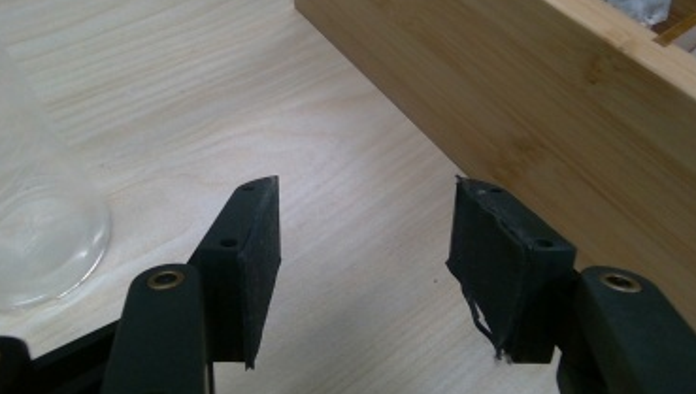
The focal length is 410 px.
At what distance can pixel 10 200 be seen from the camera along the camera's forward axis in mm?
136

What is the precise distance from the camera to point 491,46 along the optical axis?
4.95 inches

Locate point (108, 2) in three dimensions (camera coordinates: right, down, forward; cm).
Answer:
(-12.7, -10.3, 20.9)

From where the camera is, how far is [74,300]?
0.13 meters

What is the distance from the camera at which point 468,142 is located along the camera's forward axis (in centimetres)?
15.6

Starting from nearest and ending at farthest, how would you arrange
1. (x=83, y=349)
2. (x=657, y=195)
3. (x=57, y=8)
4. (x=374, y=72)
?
(x=83, y=349), (x=657, y=195), (x=374, y=72), (x=57, y=8)

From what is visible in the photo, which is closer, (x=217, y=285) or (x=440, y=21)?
(x=217, y=285)

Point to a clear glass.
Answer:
[17,219]

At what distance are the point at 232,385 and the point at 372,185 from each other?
85mm

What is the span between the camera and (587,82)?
107 millimetres

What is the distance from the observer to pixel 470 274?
9.3 centimetres

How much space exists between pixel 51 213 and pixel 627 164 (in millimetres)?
181

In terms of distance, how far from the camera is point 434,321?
0.448ft

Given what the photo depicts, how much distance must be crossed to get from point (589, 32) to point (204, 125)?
0.14 meters

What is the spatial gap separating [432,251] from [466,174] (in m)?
0.04

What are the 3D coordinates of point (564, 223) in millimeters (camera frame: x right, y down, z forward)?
(72, 9, 137)

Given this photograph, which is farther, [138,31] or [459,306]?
[138,31]

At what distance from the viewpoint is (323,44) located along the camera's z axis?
20.2 centimetres
